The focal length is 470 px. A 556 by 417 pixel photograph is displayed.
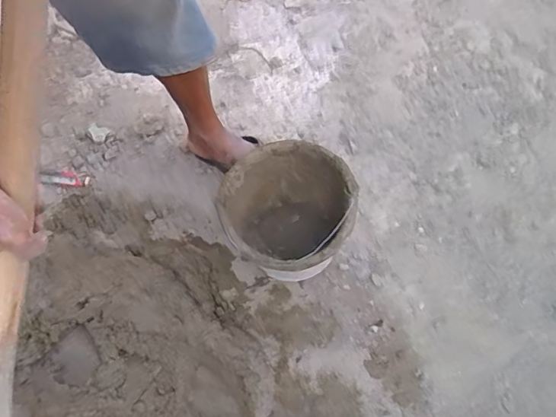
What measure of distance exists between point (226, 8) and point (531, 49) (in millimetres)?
783

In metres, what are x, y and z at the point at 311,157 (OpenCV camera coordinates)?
(0.060, -0.092, 0.837)

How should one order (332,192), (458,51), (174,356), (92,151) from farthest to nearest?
1. (458,51)
2. (92,151)
3. (332,192)
4. (174,356)

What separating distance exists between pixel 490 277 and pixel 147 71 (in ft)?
2.24

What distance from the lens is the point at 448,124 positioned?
1.03 m

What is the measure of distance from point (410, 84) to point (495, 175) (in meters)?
0.30

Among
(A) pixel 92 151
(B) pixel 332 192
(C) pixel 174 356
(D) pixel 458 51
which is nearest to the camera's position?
(C) pixel 174 356

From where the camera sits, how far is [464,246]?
87.5 centimetres

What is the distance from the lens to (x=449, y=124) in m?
1.04

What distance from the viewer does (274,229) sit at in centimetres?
93.5

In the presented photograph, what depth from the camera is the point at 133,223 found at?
922 millimetres

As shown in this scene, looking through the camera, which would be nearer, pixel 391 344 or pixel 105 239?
pixel 391 344

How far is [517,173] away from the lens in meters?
0.96

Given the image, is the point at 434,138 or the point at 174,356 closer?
the point at 174,356

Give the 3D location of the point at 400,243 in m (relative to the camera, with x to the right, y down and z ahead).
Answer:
(0.228, 0.066, 0.877)

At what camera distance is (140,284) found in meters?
0.79

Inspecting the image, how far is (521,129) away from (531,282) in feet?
1.21

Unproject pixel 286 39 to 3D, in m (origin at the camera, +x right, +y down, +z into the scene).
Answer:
(0.022, -0.430, 1.193)

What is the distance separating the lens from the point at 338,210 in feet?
2.88

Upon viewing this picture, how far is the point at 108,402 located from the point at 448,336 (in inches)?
21.41

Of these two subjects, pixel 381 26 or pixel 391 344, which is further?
pixel 381 26

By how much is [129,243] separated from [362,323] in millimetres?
459

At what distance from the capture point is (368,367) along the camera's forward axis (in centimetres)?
77.1
